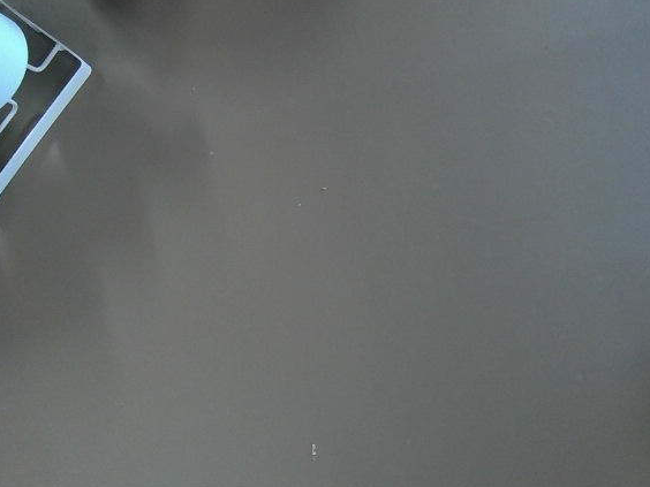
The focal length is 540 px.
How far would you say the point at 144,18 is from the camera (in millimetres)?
422

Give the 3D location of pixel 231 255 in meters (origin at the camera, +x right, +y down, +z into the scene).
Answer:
(-0.072, 0.009, 0.409)

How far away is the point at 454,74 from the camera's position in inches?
16.28

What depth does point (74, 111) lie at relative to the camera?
419 mm

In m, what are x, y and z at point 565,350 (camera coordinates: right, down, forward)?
(0.177, 0.079, 0.399)

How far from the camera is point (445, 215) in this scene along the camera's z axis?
1.336 ft

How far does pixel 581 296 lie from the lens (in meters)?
0.40

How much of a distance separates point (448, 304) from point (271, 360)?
0.459ft

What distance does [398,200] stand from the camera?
0.41 meters

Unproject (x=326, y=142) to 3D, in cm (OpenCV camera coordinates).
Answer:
(0.1, -7.8, 41.3)

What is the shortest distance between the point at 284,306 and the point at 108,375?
144mm

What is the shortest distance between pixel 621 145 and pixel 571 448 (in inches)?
8.96

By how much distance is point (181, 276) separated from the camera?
0.41 metres

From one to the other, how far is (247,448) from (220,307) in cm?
10.7

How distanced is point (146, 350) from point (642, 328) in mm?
370

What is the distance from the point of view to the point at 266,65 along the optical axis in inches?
16.44

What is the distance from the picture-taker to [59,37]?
1.393 feet

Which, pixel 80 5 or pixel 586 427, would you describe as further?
pixel 80 5

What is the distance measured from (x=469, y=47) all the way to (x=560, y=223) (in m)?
0.15
